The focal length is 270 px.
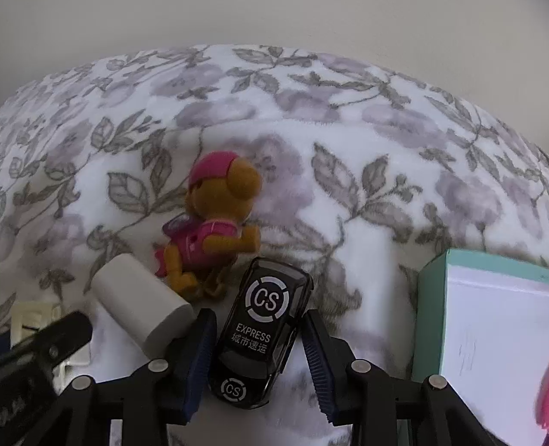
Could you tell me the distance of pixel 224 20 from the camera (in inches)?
9.90

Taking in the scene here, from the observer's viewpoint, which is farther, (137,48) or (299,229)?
(137,48)

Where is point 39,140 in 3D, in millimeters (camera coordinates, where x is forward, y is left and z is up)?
(213, 276, 108)

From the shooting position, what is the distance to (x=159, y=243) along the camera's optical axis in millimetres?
144

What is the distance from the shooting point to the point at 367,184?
16.2 cm

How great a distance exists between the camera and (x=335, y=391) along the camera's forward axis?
0.063 meters

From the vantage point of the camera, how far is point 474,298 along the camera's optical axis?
0.122m

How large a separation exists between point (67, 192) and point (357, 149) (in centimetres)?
22.6

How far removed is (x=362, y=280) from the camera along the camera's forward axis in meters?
0.132

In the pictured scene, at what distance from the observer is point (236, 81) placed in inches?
8.78

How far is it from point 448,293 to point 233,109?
0.662 ft

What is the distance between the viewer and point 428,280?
0.117 m

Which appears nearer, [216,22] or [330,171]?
[330,171]

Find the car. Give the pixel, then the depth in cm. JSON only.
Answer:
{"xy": [262, 333], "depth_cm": 9.7}

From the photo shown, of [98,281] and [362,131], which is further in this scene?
[362,131]

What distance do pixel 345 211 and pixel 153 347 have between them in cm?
12.3

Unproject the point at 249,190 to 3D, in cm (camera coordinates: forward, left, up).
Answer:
(12.5, 1.2, 1.5)

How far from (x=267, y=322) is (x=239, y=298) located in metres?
0.015
